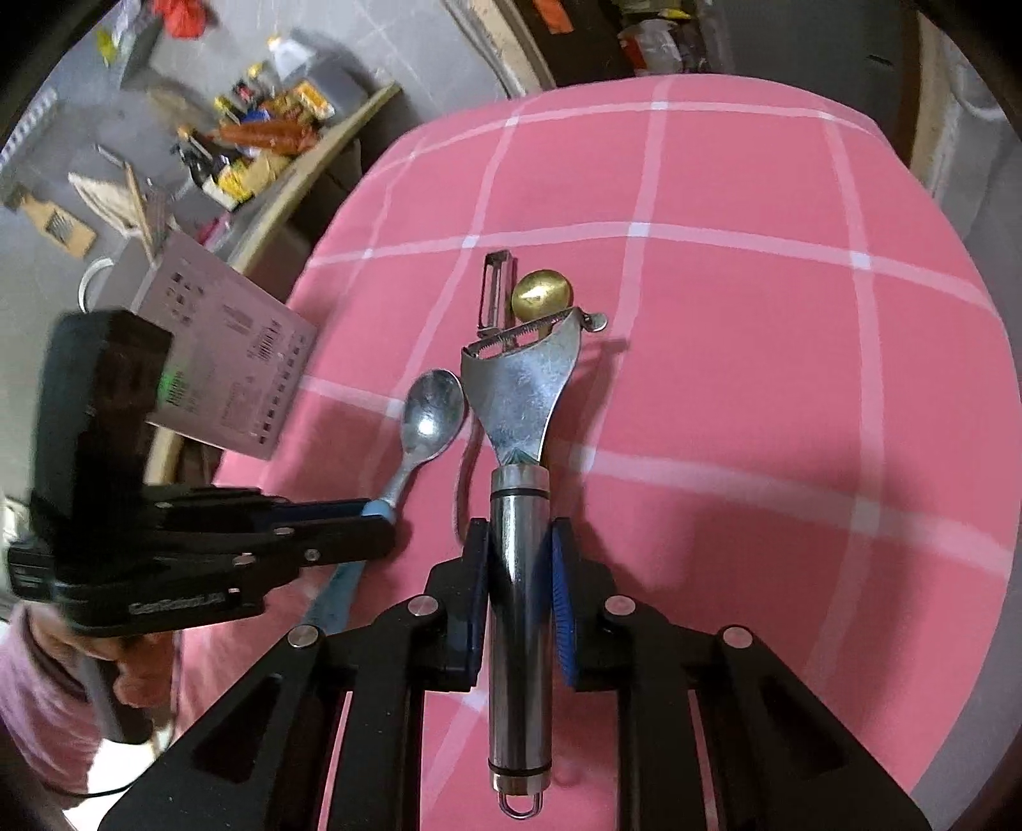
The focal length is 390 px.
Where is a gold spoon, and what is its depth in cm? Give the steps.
Position in the image: (543, 291)
Opposite edges: (511, 304), (570, 282)
Apparent span = sqrt((570 - 511)^2 + (304 - 282)^2) = 63 px
Actual span ≈ 2.8 cm
Distance from the camera = focal length * actual span / apparent span = 390 * 2.8 / 63 = 17.3 cm
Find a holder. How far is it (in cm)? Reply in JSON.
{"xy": [223, 357], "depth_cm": 19.2}
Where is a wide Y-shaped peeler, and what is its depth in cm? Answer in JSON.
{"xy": [521, 383], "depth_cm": 12.6}
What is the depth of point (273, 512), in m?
0.154
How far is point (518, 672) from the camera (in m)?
0.089
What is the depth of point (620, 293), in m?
0.154
